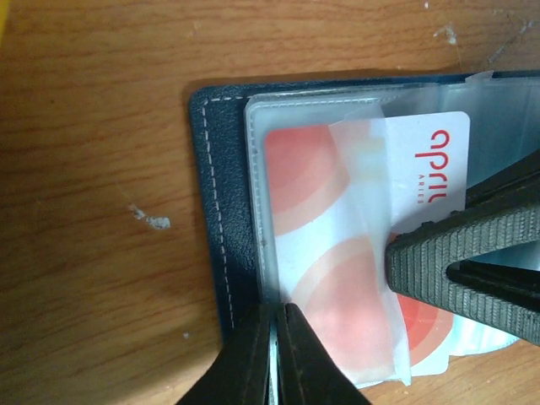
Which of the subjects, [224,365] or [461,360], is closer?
[224,365]

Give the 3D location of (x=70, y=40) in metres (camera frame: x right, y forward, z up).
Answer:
(-0.042, 0.069, 0.035)

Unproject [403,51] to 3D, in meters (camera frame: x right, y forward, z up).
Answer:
(0.042, 0.100, 0.046)

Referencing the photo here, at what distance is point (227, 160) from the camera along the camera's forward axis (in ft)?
0.28

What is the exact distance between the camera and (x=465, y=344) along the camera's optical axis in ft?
0.38

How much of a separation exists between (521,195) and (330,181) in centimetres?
4.7

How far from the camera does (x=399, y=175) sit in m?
0.10

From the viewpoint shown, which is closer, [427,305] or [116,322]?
[116,322]

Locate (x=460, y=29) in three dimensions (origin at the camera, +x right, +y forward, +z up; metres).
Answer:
(0.063, 0.106, 0.057)

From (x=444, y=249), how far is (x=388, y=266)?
16mm

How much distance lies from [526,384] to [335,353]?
13.0 cm

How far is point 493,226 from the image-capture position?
0.266 feet

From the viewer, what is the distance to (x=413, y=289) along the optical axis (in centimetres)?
9.3

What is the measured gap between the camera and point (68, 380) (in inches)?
3.28

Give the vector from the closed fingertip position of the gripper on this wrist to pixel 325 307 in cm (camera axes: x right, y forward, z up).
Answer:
(1.6, 0.6, 0.3)

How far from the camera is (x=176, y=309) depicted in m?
0.09

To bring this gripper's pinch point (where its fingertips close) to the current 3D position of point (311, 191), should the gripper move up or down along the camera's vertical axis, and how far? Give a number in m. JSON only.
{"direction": "up", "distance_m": 0.038}

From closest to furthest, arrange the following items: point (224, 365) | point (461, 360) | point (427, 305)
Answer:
point (224, 365) → point (427, 305) → point (461, 360)

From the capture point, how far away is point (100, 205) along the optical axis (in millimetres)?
78

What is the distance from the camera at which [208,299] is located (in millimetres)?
93

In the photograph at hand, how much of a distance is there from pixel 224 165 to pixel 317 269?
41mm

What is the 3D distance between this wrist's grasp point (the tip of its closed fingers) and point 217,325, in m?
0.02

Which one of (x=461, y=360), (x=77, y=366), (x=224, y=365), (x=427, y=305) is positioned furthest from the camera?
(x=461, y=360)

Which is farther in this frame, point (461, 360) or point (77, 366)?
point (461, 360)

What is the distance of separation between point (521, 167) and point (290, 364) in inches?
3.37

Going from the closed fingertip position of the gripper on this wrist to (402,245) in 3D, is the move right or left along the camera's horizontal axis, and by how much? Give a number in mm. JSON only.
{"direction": "right", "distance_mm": 36}
